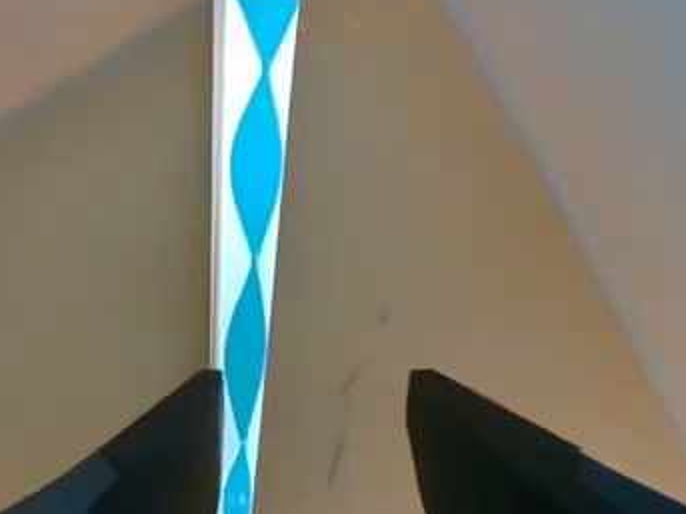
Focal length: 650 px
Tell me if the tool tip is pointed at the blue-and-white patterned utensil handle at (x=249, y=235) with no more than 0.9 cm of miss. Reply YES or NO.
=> NO
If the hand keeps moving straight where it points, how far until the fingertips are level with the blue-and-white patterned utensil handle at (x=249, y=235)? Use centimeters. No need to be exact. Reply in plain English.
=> Estimated 3 cm.
